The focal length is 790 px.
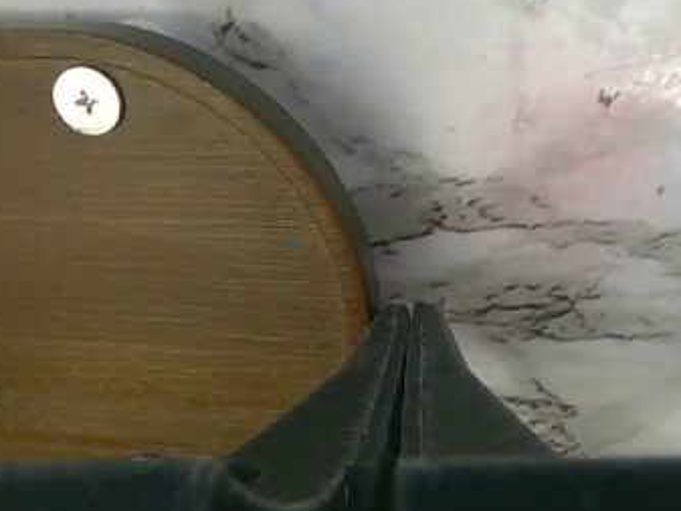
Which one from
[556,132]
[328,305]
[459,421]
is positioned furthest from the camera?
[328,305]

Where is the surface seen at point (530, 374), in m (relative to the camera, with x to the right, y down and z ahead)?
(0.041, 0.026, 0.170)

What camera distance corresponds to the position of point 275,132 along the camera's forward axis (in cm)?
15.0

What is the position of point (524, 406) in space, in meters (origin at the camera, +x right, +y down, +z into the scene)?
(0.041, 0.034, 0.174)

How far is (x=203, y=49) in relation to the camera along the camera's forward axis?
153 millimetres

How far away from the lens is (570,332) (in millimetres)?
163

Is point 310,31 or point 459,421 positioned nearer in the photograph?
point 459,421

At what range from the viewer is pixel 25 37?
0.149m

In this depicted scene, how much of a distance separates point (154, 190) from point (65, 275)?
3.1 cm

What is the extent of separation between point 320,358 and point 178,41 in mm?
70

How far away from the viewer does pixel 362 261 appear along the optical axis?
16.0 centimetres

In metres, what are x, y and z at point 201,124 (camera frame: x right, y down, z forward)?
(-0.027, -0.026, 0.158)

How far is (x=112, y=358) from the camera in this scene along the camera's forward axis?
186 millimetres

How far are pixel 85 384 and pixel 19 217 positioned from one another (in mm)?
41

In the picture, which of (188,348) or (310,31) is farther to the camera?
(188,348)

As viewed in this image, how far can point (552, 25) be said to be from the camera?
13.6 cm

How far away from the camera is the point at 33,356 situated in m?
0.191

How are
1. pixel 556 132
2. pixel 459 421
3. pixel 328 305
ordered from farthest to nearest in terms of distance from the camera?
pixel 328 305 → pixel 556 132 → pixel 459 421

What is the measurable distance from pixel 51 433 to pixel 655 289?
144 millimetres

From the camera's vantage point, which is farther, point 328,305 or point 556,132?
point 328,305

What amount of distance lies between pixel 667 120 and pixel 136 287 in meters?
0.114

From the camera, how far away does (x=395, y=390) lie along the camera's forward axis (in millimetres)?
103

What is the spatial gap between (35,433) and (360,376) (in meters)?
0.122
